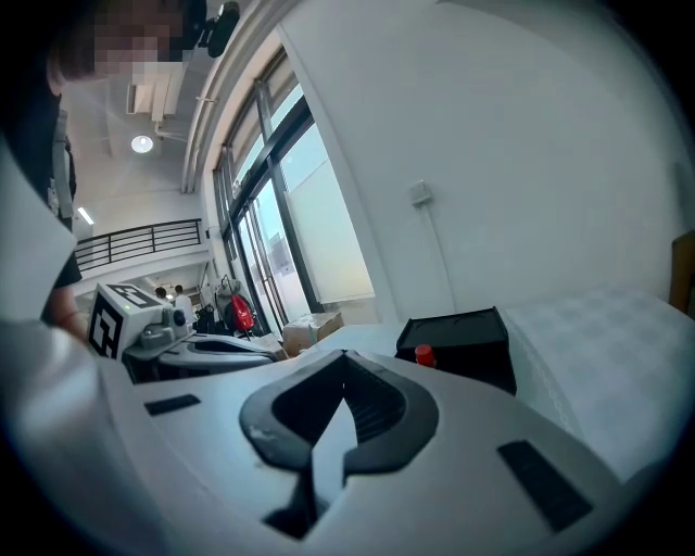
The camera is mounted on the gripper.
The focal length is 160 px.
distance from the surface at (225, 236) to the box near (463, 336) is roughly 401.0 centimeters
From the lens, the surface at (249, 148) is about 208.9 centimeters away.
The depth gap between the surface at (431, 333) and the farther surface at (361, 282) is 94.3 centimeters.
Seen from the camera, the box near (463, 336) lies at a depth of 30.8 centimeters.
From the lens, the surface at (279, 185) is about 158.7 centimeters away.
